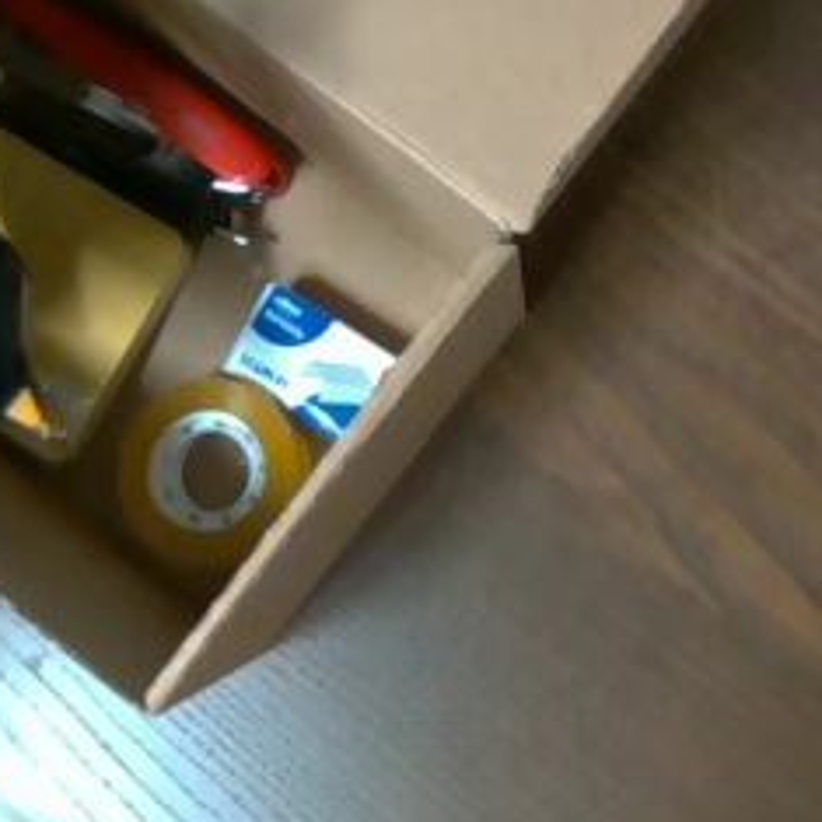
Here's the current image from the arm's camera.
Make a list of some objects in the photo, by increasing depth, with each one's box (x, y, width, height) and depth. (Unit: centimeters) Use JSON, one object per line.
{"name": "blue and white box", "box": [224, 283, 171, 158], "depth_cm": 32.7}
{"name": "yellow tape roll", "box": [119, 374, 196, 196], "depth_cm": 33.4}

